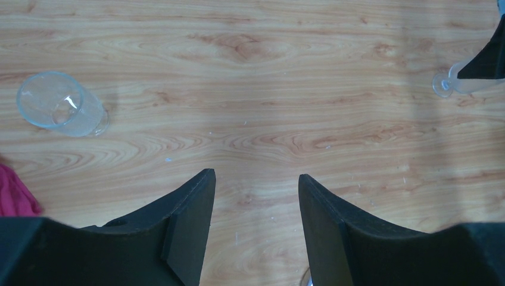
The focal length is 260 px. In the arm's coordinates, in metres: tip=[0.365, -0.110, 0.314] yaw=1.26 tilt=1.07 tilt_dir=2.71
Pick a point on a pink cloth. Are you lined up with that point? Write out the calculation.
Pink cloth: at (19, 205)
Going straight down, the gripper lands at: (219, 187)
Gap right in the image ≈ -0.278 m
Gap up in the image ≈ -0.033 m
Image right, in the arm's axes = (cos(yaw), sin(yaw)) = (cos(1.26), sin(1.26)) = (0.306, 0.952)
Image up, in the arm's axes = (-sin(yaw), cos(yaw)) = (-0.952, 0.306)
Move = gap right × image right + gap up × image up = -0.278 × (0.306, 0.952) + (-0.033) × (-0.952, 0.306) = (-0.054, -0.275) m
Goal = tip + move = (0.365, -0.110) + (-0.054, -0.275) = (0.311, -0.385) m
Length of the move = √((-0.054)² + (-0.275)²) = 0.280 m
Lined up (within 0.02 m)? 0.280 ≥ 0.02, so no
